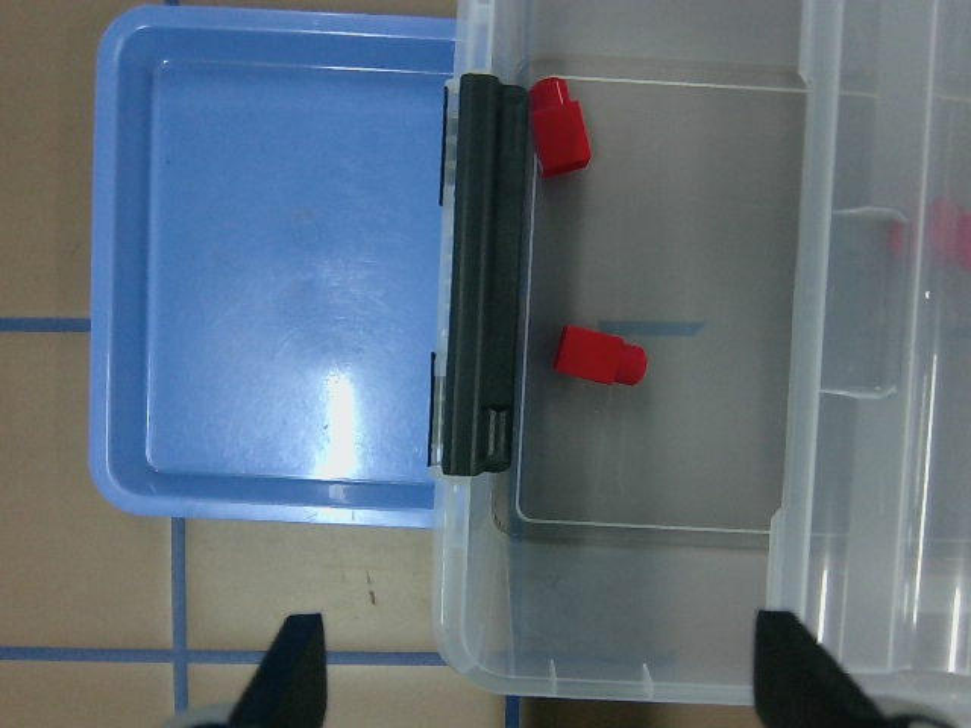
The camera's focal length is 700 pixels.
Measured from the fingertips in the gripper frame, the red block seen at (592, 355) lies 5.4cm to the right, 3.4cm up and 29.5cm forward.
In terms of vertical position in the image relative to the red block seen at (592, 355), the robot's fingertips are further down.
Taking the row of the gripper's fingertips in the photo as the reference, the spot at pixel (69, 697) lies below it.
